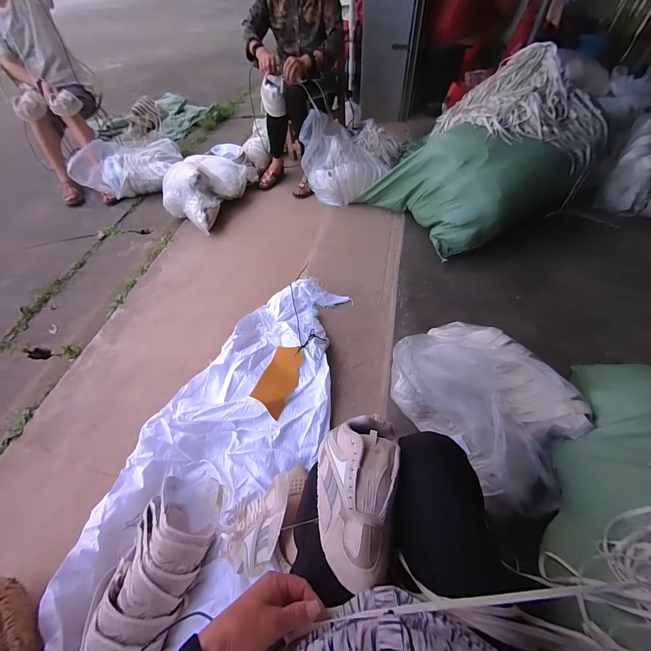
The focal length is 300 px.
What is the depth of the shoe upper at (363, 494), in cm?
46.1
